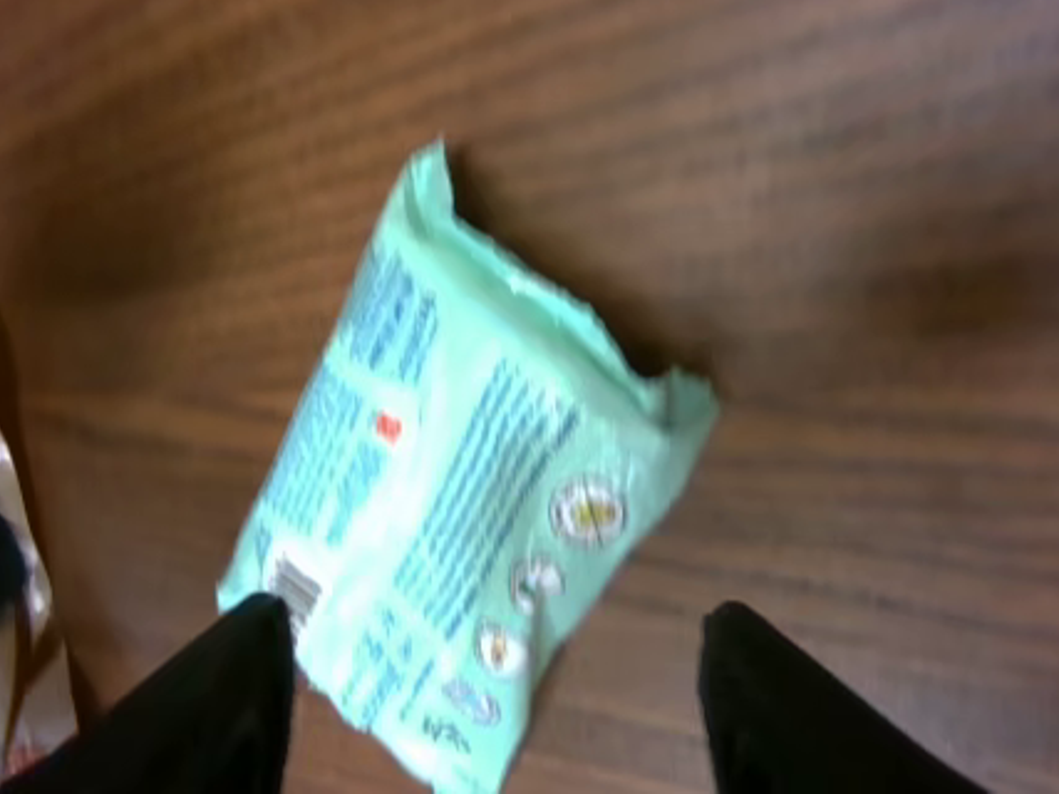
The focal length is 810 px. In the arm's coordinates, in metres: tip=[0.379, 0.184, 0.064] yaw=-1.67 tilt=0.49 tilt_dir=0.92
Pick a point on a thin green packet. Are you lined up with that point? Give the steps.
Thin green packet: pixel (487, 460)
Spot straight below the gripper: (609, 514)
Offset right in the image: about -0.023 m
Offset up in the image: about 0.006 m
Image right, in the arm's axes = (cos(yaw), sin(yaw)) = (cos(-1.67), sin(-1.67)) = (-0.099, -0.995)
Image up, in the arm's axes = (-sin(yaw), cos(yaw)) = (0.995, -0.099)
Move = offset right * image right + offset up * image up = -0.023 * (-0.099, -0.995) + 0.006 * (0.995, -0.099) = (0.008, 0.022) m
Target = tip + move = (0.379, 0.184) + (0.008, 0.022) = (0.387, 0.206) m
Length of the move = sqrt(0.008^2 + 0.022^2) = 0.023 m
Lined up (within 0.02 m)? 0.023 >= 0.02, so no
